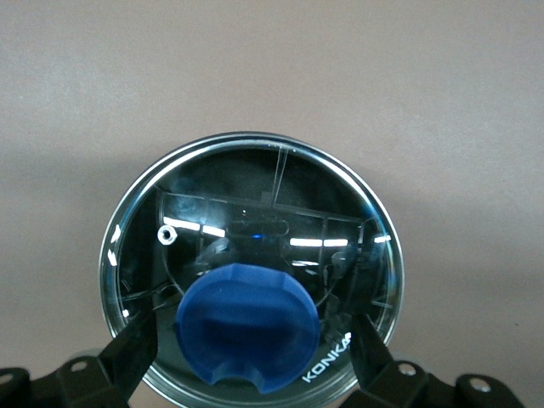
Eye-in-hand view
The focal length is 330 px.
Does a 5 in opening suffice to grasp the blue knob across its width?
Yes

Depth estimate for the blue knob, please. (Unit: inches) Digits only.
5

